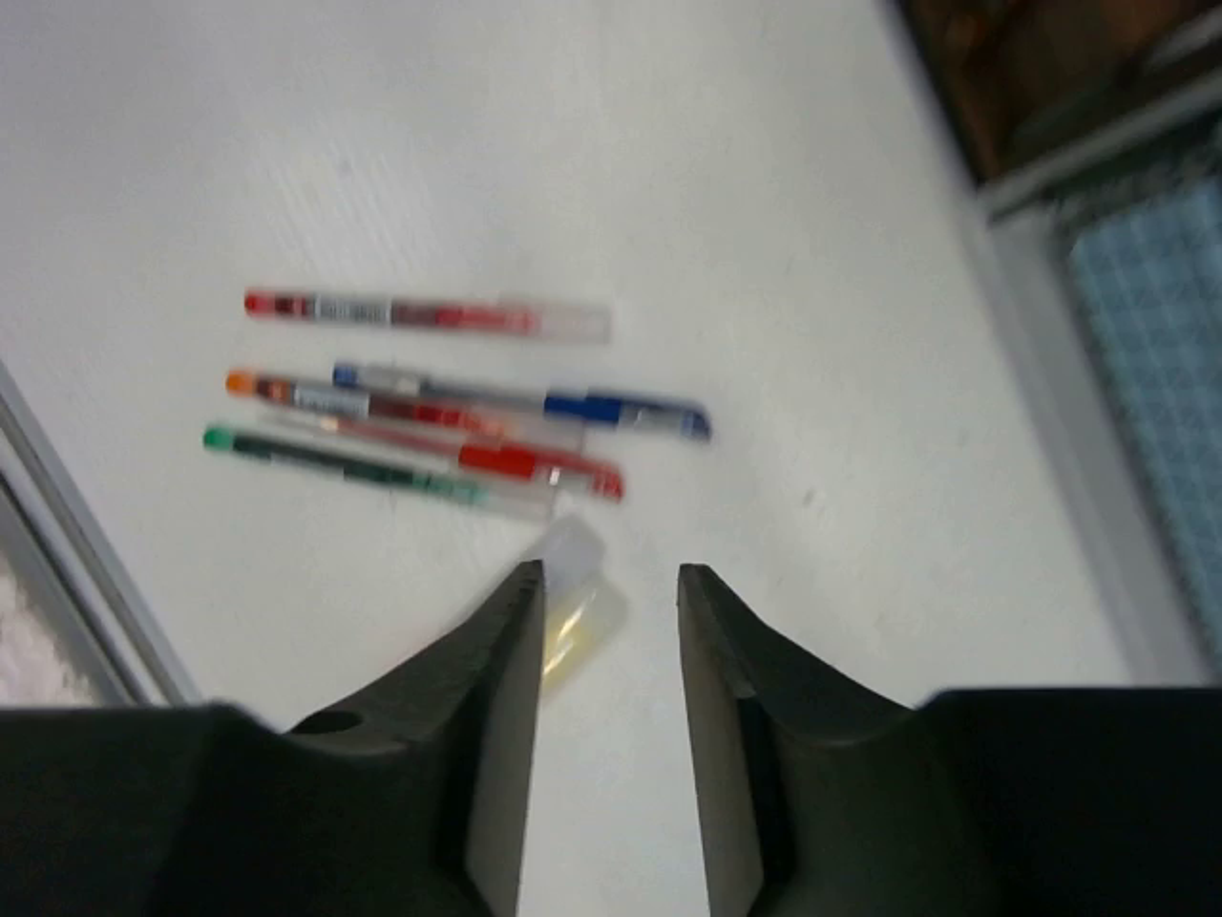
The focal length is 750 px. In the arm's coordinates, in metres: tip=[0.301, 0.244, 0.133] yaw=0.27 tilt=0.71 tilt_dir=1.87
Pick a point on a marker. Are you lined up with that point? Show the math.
Marker: pixel (524, 501)
Where the gripper would land if lowered vertically: (625, 473)
Offset right in the image ~ -0.040 m
Offset up in the image ~ -0.011 m
Image right, in the arm's axes = (cos(yaw), sin(yaw)) = (cos(0.27), sin(0.27)) = (0.964, 0.267)
Image up, in the arm's axes = (-sin(yaw), cos(yaw)) = (-0.267, 0.964)
Move = offset right * image right + offset up * image up = -0.040 * (0.964, 0.267) + (-0.011) * (-0.267, 0.964) = (-0.036, -0.021) m
Target = tip + move = (0.301, 0.244) + (-0.036, -0.021) = (0.265, 0.223) m
Length of the move = sqrt((-0.036)**2 + (-0.021)**2) = 0.042 m
Lined up (within 0.02 m)? 0.042 >= 0.02, so no
